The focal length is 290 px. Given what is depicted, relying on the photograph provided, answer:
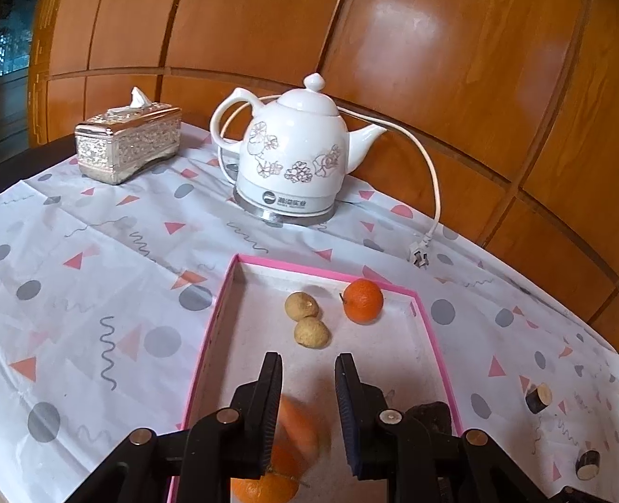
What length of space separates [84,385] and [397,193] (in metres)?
0.50

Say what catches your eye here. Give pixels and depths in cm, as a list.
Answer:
- pink tray (211,333): 18.4 cm
- silver tissue box (129,142): 34.8 cm
- white floral kettle (298,160): 32.7 cm
- patterned tablecloth (75,286): 20.1 cm

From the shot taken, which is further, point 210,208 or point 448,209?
point 448,209

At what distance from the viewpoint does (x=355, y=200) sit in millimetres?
466

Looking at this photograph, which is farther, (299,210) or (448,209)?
(448,209)

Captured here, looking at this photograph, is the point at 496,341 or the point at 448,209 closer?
the point at 496,341

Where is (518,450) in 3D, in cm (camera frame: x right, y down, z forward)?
(21.2, 18.9, 17.7)

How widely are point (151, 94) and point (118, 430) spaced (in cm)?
68.2

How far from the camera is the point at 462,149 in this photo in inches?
15.97

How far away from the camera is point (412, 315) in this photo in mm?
270

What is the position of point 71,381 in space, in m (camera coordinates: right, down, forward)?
(-0.169, 0.085, 0.135)

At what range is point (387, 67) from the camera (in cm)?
38.4

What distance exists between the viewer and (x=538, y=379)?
27.1 cm

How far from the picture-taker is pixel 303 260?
0.30 meters

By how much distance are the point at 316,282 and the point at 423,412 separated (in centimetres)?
14.8

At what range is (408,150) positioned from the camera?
1.448 ft

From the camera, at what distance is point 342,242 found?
34.4 centimetres

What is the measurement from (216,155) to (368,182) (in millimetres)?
277
